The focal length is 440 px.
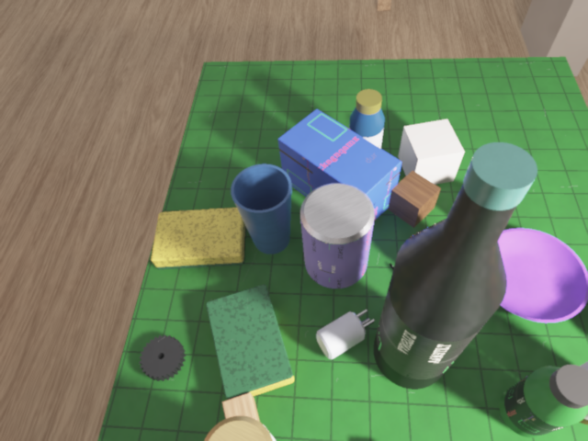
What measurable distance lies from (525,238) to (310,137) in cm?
27.9

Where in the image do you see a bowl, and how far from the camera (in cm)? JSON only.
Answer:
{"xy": [542, 277], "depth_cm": 49.6}

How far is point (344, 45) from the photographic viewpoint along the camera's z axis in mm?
1801

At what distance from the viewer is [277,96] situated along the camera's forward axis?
698mm

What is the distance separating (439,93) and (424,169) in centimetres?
19.3

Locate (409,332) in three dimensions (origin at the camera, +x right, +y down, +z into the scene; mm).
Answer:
(87, 84, 331)

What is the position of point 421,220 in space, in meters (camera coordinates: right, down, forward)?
(0.159, -0.001, 0.550)

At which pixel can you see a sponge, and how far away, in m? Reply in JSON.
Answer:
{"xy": [199, 239], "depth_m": 0.529}

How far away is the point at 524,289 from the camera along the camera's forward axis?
48.9cm

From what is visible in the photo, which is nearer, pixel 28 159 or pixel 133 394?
pixel 133 394

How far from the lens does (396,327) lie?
0.347 m

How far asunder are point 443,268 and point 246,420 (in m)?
0.175

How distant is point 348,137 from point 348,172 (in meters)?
0.054

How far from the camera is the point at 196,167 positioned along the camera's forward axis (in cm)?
62.6

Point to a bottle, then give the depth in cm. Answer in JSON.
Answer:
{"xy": [452, 272], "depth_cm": 26.8}

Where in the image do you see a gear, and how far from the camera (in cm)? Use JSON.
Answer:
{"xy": [157, 353], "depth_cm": 46.9}

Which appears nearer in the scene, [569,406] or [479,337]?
[569,406]

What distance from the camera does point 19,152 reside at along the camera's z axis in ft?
5.194

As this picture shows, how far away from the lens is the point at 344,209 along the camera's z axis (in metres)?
0.437

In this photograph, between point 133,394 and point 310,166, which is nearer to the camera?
point 133,394

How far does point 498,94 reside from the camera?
2.189 ft
